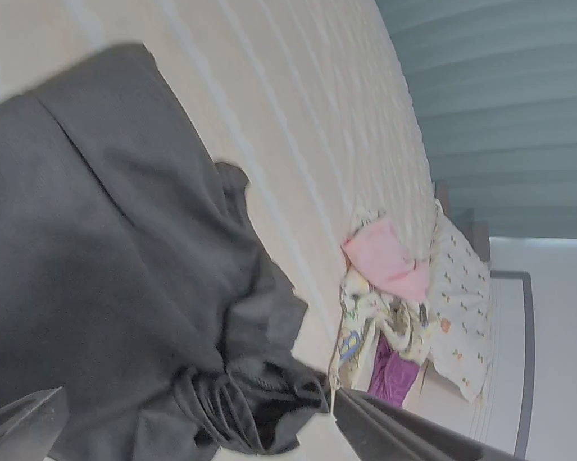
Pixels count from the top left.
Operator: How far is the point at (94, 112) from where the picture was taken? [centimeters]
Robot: about 12.3 centimeters
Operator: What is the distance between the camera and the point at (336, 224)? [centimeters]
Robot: about 41.2 centimeters
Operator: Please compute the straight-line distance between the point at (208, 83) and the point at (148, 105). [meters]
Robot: about 0.091 meters
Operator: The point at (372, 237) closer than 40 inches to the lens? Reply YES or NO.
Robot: YES
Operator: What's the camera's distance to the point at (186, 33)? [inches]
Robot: about 8.2 inches
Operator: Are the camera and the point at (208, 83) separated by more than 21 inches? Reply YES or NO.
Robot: NO
